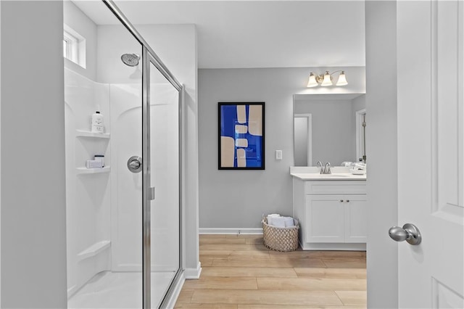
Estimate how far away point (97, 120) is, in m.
1.36
